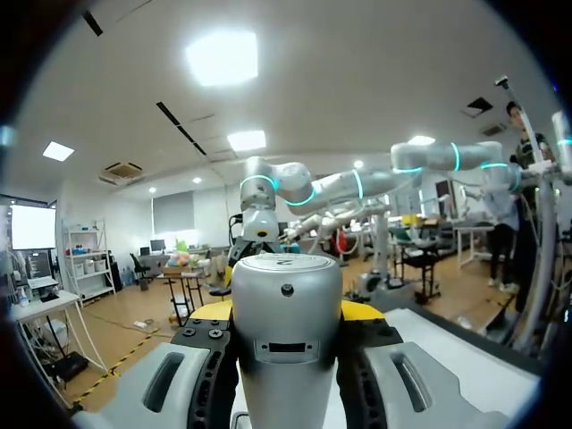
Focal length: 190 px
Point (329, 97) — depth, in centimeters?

Depth: 203.7 centimeters.

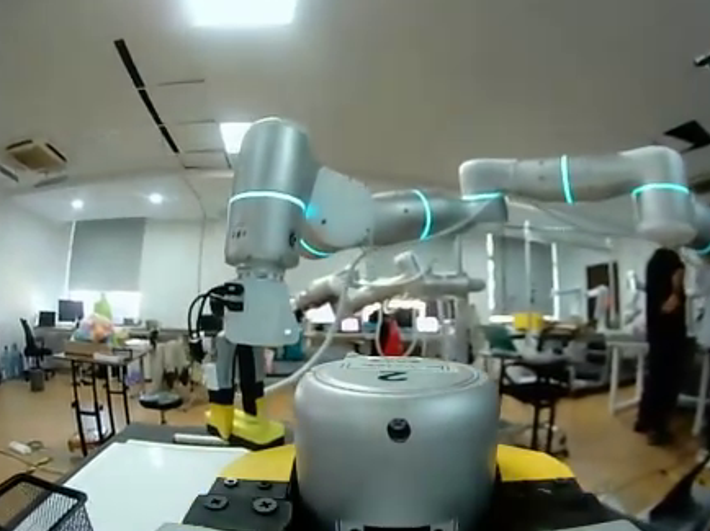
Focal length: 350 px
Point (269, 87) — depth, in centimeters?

Depth: 234.8 centimeters.

